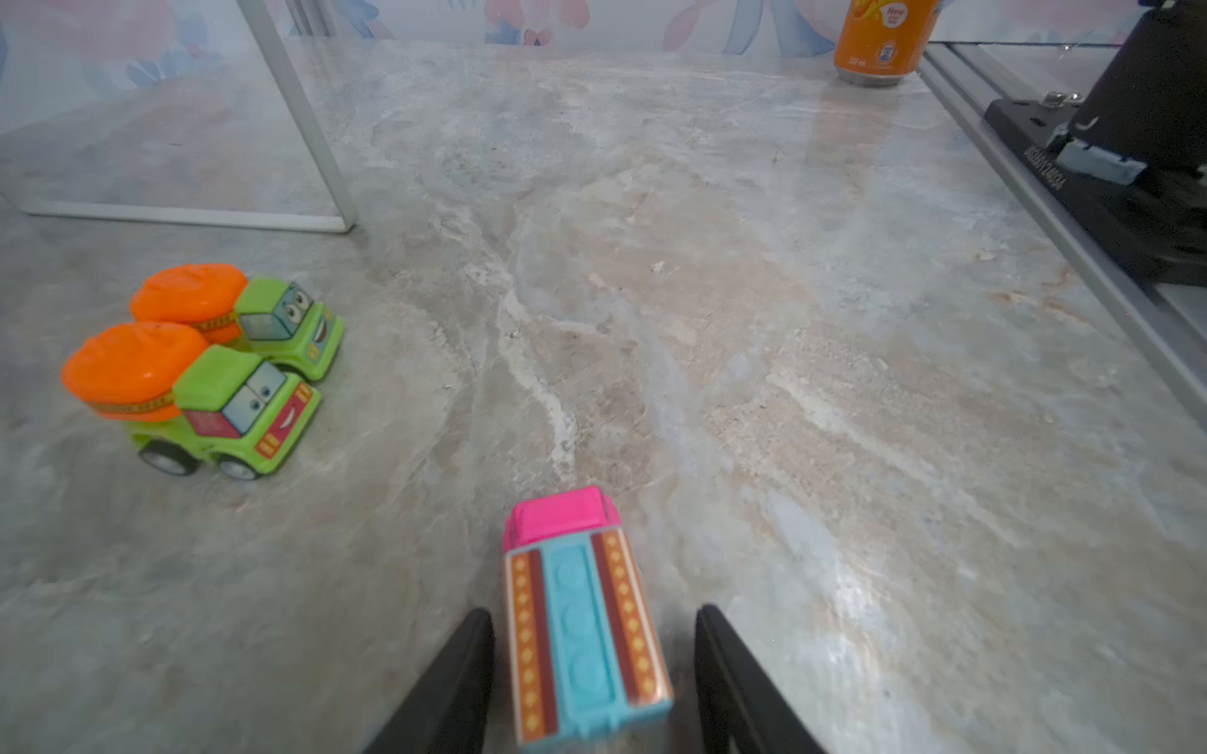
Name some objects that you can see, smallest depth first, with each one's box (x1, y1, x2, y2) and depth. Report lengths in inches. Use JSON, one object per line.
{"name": "pink and blue toy", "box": [504, 488, 673, 751], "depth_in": 3.0}
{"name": "green orange toy truck", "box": [62, 322, 321, 480], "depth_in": 4.6}
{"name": "green orange toy truck", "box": [131, 263, 345, 381], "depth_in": 5.5}
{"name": "orange can", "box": [835, 0, 941, 86], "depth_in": 11.2}

